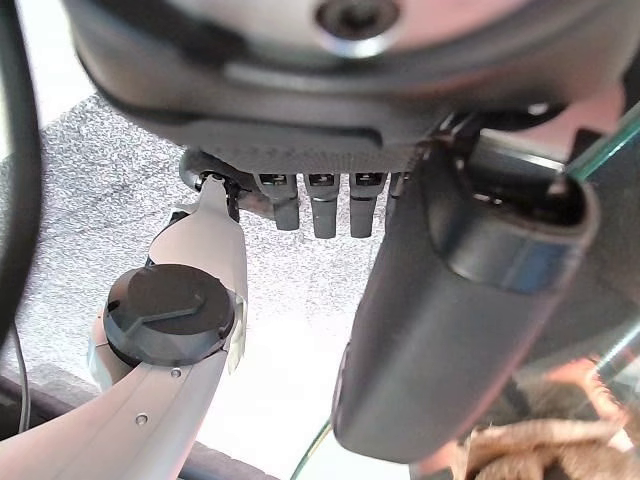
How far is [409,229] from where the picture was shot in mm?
63

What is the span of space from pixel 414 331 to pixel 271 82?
55mm

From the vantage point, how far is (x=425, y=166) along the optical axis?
0.060 metres

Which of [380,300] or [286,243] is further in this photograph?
[286,243]

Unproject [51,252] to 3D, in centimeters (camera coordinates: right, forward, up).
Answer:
(-58.2, 61.8, 0.4)

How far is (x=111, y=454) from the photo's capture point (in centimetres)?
14.7

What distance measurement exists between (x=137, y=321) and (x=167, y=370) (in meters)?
0.038

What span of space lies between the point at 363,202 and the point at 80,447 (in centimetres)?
18.3

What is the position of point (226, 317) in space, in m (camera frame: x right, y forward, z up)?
(-0.083, 0.230, -0.048)

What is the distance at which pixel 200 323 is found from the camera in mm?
215

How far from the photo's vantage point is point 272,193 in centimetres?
14.6

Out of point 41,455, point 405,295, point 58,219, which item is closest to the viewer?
point 405,295

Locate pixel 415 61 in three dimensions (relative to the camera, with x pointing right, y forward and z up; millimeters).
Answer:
(12, 45, 28)

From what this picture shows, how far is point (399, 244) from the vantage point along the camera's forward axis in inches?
2.62

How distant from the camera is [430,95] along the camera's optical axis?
0.050 metres

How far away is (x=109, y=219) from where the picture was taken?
1.936ft

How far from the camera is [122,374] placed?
196 mm

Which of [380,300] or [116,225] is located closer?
[380,300]

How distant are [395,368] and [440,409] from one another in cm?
1.7

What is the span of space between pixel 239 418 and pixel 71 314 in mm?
556

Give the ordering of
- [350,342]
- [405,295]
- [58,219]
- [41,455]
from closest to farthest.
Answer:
[405,295] → [350,342] → [41,455] → [58,219]

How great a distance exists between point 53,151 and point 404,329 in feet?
2.289

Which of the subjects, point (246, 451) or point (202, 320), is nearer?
point (202, 320)
